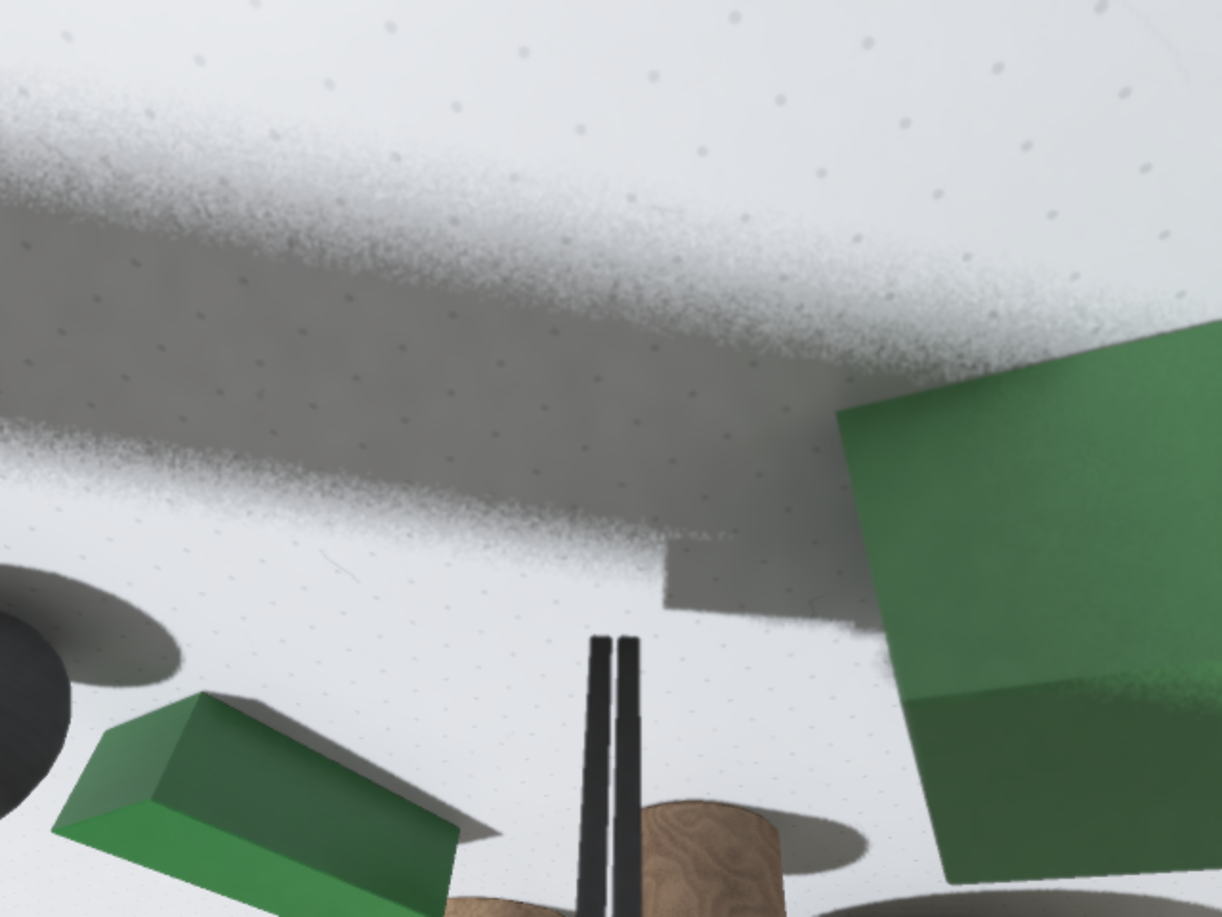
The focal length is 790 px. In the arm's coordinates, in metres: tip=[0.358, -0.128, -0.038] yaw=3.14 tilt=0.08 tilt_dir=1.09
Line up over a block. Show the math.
Block: at (256, 818)
Spot straight below the gripper: (620, 566)
Error right in the picture ≈ -0.076 m
Error up in the picture ≈ -0.069 m
Picture right, in the arm's axes = (cos(yaw), sin(yaw)) = (cos(3.14), sin(3.14)) = (-1.000, 0.002)
Picture up, in the arm's axes = (-sin(yaw), cos(yaw)) = (-0.002, -1.000)
Move = error right × picture right + error up × picture up = -0.076 × (-1.000, 0.002) + (-0.069) × (-0.002, -1.000) = (0.076, 0.069) m
Goal = tip + move = (0.358, -0.128) + (0.076, 0.069) = (0.434, -0.059) m
Distance to move = √(0.076² + 0.069²) = 0.103 m
Lined up to begin with (within 0.02 m)? 0.103 ≥ 0.02, so no
